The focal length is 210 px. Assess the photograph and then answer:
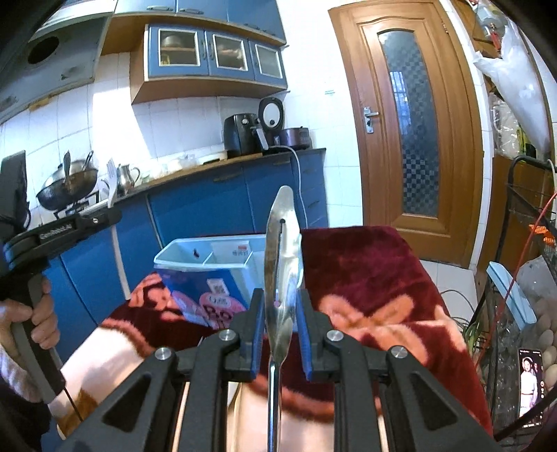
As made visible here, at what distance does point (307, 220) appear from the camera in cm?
145.3

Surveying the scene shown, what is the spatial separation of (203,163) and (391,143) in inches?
45.18

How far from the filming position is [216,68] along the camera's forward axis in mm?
888

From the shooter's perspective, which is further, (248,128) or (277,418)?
(248,128)

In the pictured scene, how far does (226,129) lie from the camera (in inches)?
46.92

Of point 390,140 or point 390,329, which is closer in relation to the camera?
point 390,329

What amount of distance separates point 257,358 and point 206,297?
184 mm

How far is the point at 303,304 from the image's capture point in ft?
0.35

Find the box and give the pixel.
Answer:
(209,264)

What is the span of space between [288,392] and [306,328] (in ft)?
0.46

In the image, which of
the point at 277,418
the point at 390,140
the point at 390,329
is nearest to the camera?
the point at 277,418

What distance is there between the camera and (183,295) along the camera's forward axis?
0.25m

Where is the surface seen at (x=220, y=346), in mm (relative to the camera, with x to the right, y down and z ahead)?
(-22, 39, 71)

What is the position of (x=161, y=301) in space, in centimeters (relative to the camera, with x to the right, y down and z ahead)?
(-22.9, 11.8, 36.0)

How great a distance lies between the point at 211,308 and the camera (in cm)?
24.6

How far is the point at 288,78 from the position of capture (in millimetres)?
1344

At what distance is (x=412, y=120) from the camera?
0.97 m

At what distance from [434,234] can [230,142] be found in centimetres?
146.5
